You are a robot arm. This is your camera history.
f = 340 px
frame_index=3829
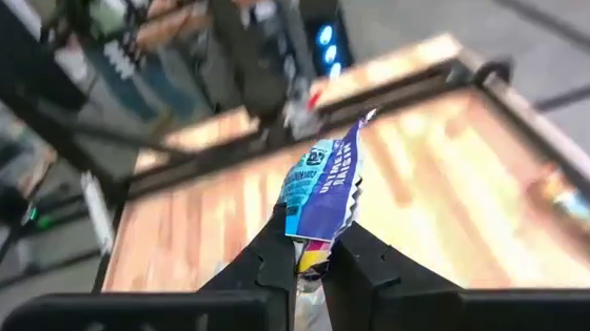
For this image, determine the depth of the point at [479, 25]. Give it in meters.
2.218

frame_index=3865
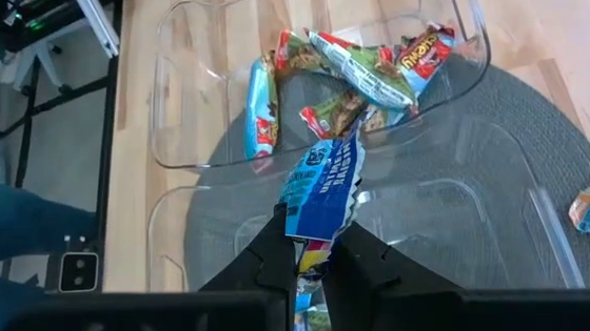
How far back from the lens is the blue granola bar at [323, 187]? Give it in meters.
0.082

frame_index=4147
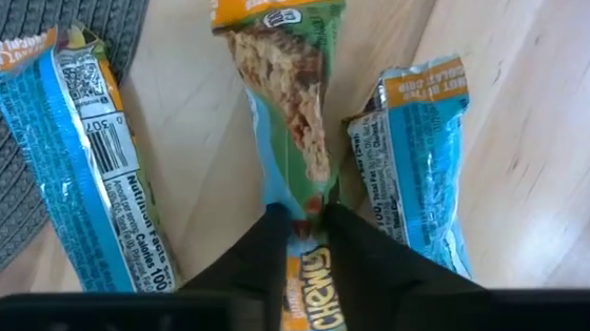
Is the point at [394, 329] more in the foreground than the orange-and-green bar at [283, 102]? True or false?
True

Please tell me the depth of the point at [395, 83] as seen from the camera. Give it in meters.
0.108

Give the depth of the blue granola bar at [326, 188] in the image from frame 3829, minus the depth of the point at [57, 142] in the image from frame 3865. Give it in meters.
-1.759

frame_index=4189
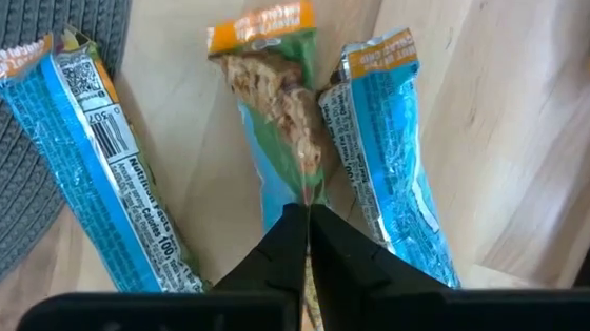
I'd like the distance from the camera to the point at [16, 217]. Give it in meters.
0.131

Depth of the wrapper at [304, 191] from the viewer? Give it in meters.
0.110

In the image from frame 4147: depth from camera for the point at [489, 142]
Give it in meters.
0.131

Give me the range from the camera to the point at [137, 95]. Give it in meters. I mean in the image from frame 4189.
0.131

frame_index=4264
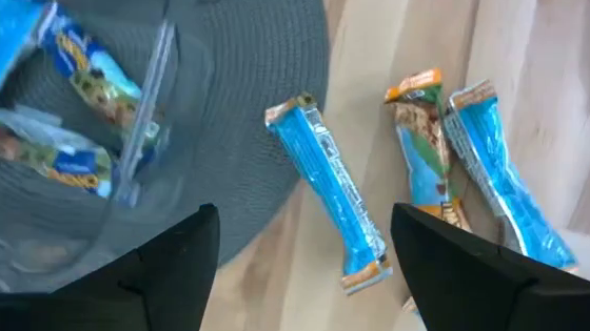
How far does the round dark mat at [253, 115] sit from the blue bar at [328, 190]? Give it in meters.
0.078

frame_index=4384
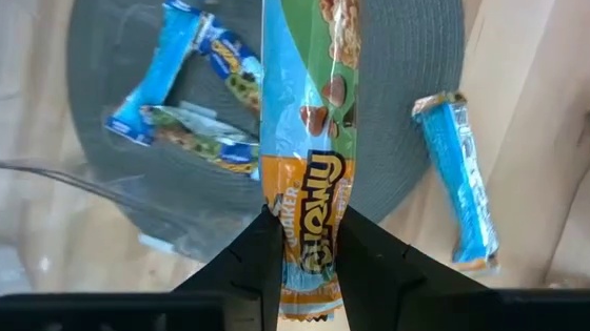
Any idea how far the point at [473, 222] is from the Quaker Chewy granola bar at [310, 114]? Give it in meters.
0.201

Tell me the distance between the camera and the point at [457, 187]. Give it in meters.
0.242

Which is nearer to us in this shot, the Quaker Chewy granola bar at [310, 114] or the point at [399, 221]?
Quaker Chewy granola bar at [310, 114]

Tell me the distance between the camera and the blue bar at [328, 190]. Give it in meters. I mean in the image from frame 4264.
0.216

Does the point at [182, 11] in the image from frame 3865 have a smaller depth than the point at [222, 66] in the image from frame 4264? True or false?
False

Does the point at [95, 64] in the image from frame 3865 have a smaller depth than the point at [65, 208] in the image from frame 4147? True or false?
False

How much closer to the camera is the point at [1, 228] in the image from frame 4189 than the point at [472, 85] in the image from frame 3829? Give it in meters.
0.493

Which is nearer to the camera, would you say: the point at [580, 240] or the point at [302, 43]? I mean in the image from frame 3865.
point at [580, 240]

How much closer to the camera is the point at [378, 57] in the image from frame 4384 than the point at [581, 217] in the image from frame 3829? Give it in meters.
0.137

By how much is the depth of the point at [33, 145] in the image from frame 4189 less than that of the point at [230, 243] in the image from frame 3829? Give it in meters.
0.431

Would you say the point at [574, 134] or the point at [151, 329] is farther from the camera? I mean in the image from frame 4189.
point at [574, 134]

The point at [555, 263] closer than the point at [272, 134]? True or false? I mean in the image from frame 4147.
False

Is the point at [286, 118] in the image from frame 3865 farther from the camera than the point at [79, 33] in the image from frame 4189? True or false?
True

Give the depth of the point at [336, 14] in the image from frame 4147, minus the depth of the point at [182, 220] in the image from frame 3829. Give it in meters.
-0.536

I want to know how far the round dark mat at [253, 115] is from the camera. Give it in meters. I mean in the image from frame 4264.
0.245

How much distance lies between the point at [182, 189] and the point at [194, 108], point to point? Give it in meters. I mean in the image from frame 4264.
0.059

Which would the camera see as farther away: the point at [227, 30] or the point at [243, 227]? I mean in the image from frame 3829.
point at [243, 227]

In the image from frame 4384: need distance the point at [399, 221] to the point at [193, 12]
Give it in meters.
0.241

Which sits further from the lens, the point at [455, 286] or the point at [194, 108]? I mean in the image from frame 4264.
point at [194, 108]

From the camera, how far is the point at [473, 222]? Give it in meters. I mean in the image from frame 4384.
0.240

